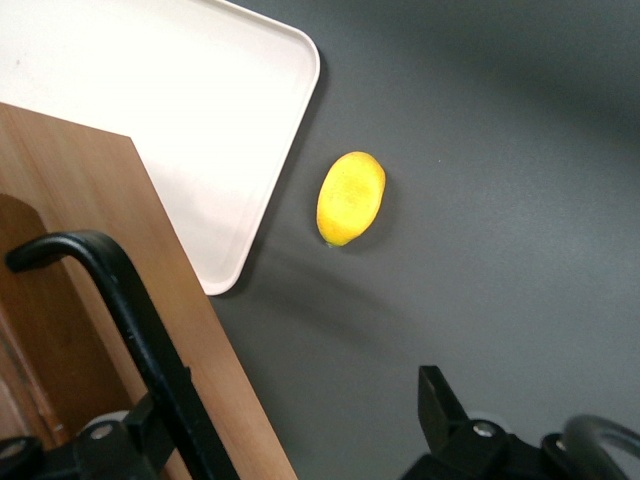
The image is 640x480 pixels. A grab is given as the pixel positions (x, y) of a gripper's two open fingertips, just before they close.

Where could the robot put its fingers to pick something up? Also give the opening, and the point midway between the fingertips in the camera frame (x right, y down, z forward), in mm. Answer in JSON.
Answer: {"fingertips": [[313, 188], [389, 212]], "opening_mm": 74, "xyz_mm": [25, -37, 359]}

